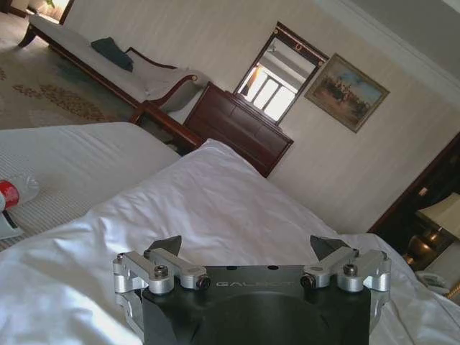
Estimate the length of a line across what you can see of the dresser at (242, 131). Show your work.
True size ≈ 113.1 cm
Edge pixels: (197, 103), (281, 156)
Size in the image = √((281 − 197)² + (156 − 103)²) = 99 px
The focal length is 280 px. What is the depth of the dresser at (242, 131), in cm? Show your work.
Distance = focal length × true size / size in the image = 280 × 113.1 / 99 = 319.9 cm
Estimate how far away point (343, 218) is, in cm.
373.8
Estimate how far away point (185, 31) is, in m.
3.48
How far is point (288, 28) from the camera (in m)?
3.28
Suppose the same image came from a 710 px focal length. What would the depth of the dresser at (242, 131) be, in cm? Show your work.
Distance = focal length × true size / size in the image = 710 × 113.1 / 99 = 811.1 cm
